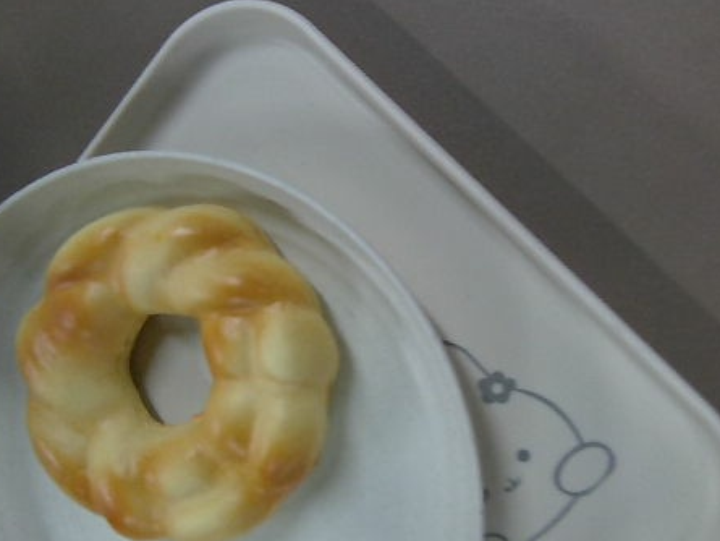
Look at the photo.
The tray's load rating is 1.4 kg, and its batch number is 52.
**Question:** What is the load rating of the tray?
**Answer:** The tray's load rating is 1.4 kg.

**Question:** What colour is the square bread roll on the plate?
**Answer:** The bread is ring-shaped rather than square, and it is golden brown and pale yellow.

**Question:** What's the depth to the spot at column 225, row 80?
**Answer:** Approximately 9.2 in.

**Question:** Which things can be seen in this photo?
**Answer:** A bread ring, a plate, and a tray with a cartoon drawing

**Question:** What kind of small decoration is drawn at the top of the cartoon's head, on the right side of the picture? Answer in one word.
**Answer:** Flower

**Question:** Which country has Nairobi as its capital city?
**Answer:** Nairobi is the capital city of Kenya.

